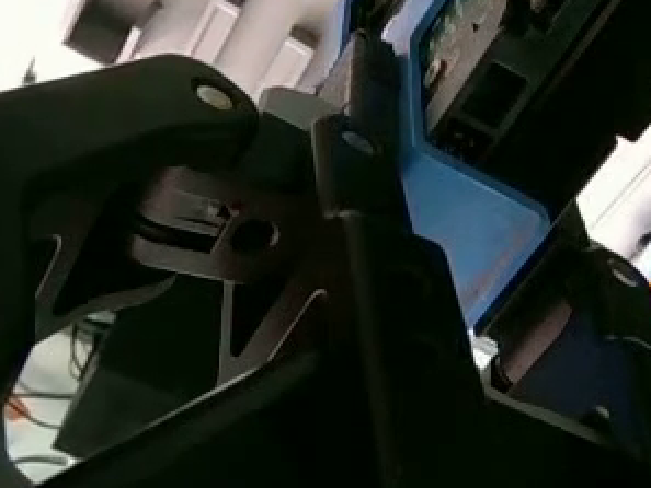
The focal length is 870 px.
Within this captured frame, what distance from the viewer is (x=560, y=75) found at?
0.405 ft

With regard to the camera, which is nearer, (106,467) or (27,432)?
(106,467)

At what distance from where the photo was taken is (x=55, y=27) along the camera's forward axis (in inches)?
20.40

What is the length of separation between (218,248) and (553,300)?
0.169 feet

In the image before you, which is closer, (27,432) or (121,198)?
(121,198)

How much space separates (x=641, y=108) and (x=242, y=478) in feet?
0.274

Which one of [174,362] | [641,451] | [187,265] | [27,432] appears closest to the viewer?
[641,451]

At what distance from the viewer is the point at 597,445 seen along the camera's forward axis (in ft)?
0.301

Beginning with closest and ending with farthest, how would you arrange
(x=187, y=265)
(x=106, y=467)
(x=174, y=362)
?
(x=106, y=467), (x=187, y=265), (x=174, y=362)

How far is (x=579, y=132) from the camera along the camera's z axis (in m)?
0.127

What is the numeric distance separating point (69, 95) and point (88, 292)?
2.3 cm

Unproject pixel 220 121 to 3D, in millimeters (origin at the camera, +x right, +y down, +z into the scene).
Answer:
(-13, -15, 106)

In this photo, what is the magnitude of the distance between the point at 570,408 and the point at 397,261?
3.5 centimetres

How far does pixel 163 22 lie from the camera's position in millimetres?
500

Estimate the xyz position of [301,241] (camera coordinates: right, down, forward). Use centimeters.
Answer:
(-0.3, 0.0, 11.3)

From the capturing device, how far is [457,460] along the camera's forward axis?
0.073 meters

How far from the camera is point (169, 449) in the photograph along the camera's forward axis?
72 mm

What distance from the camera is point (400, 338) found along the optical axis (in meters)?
0.083

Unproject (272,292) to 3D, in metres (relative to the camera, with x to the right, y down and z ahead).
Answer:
(-0.007, 0.006, 0.113)

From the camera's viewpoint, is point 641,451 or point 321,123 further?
point 321,123

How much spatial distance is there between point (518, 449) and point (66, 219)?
5.3 centimetres

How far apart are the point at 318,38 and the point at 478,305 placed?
1.252 feet

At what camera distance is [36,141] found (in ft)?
0.296
